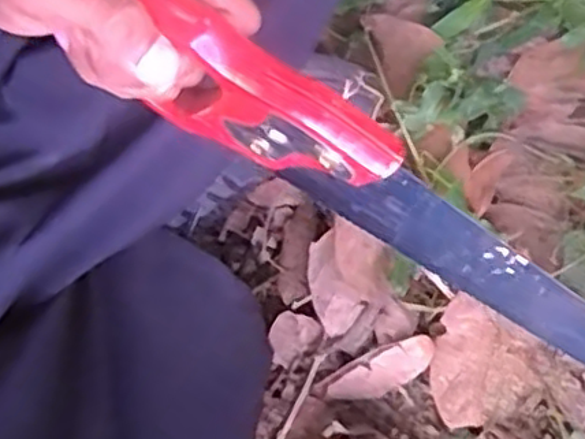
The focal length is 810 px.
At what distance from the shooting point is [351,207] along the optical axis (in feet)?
1.212

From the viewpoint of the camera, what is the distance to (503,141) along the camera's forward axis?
0.548 metres

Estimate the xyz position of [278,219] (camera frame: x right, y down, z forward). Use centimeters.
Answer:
(-0.8, -0.1, 56.5)

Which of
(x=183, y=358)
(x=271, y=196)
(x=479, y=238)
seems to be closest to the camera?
(x=479, y=238)

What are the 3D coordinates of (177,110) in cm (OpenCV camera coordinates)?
(-5.0, -4.9, 36.8)

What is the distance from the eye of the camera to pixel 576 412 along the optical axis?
0.489 meters

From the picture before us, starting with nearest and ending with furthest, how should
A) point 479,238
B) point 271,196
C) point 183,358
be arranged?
point 479,238 → point 183,358 → point 271,196

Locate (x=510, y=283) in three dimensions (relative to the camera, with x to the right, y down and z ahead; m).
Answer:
(0.094, 0.028, 0.342)

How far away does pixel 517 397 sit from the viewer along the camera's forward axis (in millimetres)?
491

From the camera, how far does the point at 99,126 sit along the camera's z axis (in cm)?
43.0

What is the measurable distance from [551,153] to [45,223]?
322 mm

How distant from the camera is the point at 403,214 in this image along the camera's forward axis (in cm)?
34.2

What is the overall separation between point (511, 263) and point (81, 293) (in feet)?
0.836

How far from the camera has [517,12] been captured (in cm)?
56.0

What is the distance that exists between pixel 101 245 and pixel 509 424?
0.854 feet

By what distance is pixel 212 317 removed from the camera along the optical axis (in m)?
0.495

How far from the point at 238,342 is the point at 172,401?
0.190 feet

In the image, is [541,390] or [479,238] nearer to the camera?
[479,238]

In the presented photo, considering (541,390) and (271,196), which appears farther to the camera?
(271,196)

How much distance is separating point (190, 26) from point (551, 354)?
0.320 metres

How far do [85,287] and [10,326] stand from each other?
4.7 cm

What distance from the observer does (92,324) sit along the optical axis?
464 mm

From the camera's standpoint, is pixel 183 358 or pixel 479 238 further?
pixel 183 358
